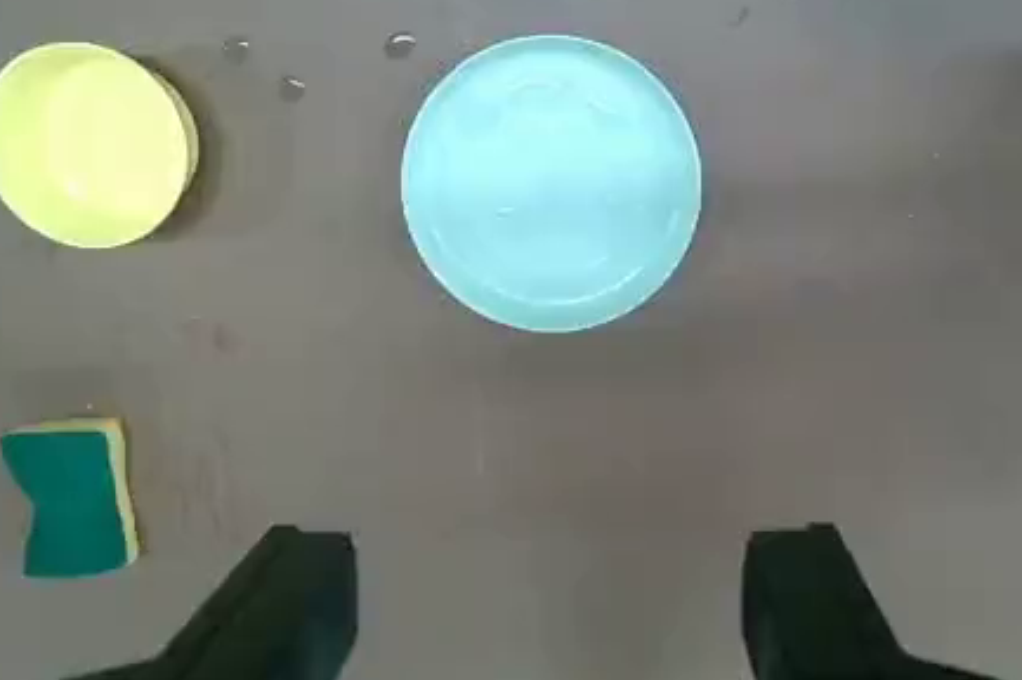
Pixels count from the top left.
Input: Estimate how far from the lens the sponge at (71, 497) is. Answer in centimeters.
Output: Close to 59.8cm.
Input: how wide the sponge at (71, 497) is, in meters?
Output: Something like 0.065m.
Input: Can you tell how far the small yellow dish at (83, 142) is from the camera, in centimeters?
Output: The camera is 55.6cm from the small yellow dish at (83, 142).
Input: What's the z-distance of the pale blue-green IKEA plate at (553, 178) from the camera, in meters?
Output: About 0.575m.
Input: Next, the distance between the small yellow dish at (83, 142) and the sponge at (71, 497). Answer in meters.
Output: The distance is about 0.235m.
